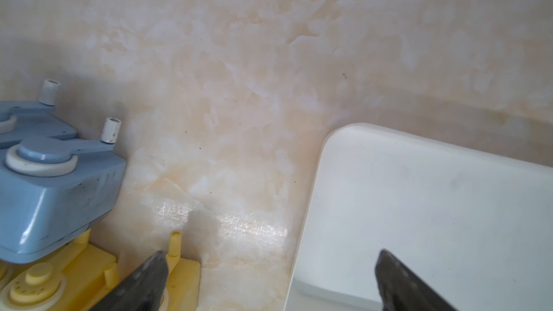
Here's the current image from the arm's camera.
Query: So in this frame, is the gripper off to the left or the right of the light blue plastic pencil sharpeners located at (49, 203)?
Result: right
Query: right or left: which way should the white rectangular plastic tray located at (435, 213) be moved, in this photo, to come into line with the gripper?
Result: left
